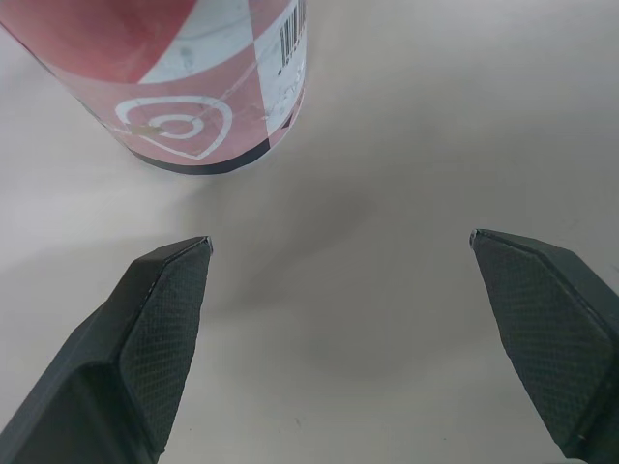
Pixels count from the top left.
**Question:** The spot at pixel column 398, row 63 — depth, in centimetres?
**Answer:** 13.1

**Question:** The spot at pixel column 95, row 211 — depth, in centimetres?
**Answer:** 11.6

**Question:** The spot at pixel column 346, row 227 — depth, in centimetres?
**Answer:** 11.7

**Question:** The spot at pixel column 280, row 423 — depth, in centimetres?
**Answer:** 9.1

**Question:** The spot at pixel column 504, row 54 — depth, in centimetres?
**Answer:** 13.4

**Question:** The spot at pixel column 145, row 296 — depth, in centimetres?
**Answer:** 6.5

